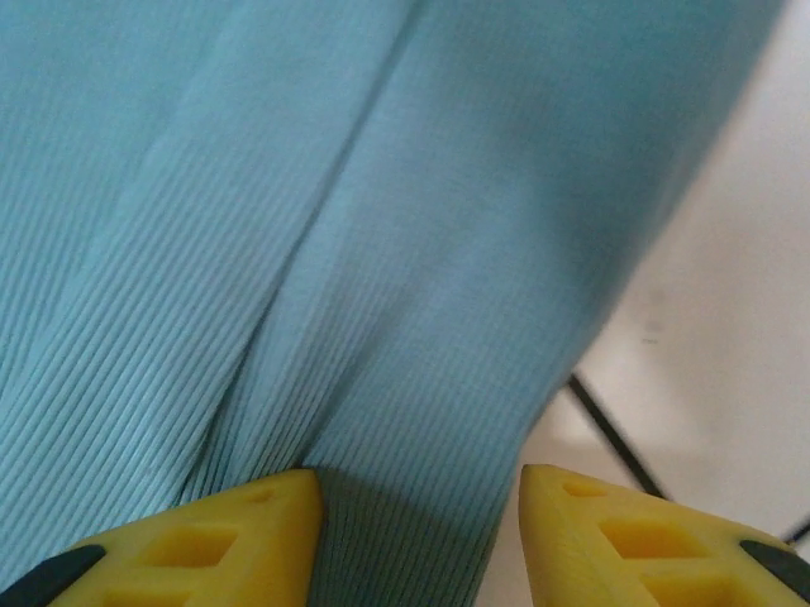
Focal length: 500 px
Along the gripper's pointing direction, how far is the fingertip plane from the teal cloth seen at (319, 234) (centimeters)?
For the fingertips to be even with the teal cloth seen at (319, 234), the arm must advance 1.6cm.
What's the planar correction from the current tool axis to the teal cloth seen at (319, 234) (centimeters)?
The alignment correction needed for the teal cloth seen at (319, 234) in gripper coordinates is 1.7cm to the left and 4.5cm up.
